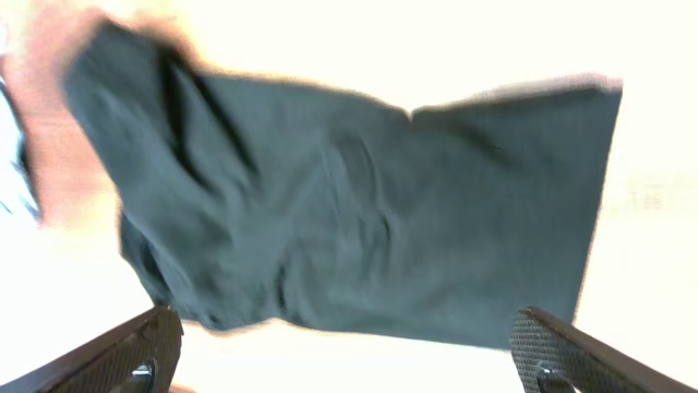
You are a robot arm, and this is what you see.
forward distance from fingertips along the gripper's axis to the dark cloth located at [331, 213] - 19 centimetres
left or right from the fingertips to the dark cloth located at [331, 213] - left
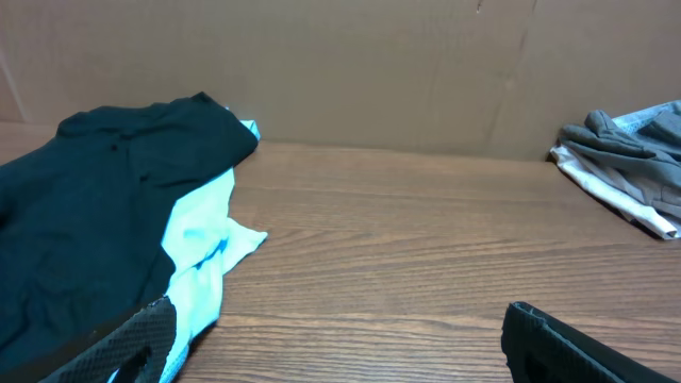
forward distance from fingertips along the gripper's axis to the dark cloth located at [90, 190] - 24 centimetres
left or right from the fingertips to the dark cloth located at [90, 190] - left
